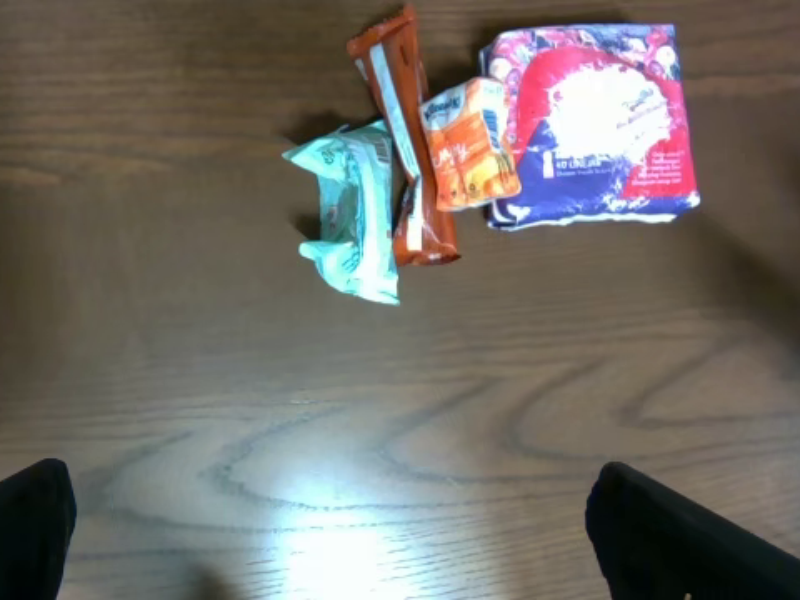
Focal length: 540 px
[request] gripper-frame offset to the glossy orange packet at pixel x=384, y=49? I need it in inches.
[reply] right by 1.5 inches / up by 2.5 inches / forward by 13.1 inches
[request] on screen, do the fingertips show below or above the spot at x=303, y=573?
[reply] above
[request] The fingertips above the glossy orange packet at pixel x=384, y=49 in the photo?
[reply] no
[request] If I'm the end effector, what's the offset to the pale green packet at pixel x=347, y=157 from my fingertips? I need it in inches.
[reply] right by 0.5 inches / up by 0.2 inches / forward by 10.5 inches
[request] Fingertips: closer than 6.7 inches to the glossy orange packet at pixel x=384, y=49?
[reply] no
